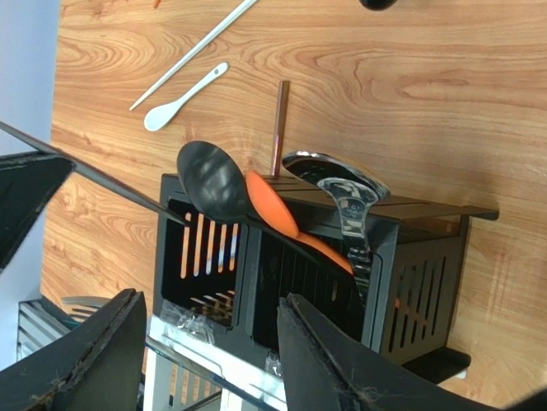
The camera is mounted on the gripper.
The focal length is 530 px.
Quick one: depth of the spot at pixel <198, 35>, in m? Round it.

0.55 m

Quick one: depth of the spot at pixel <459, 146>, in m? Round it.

0.38 m

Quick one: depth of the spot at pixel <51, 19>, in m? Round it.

0.79 m

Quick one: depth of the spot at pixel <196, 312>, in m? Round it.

0.37 m

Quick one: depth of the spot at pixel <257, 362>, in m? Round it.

0.33 m

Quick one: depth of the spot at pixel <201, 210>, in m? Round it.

0.31 m

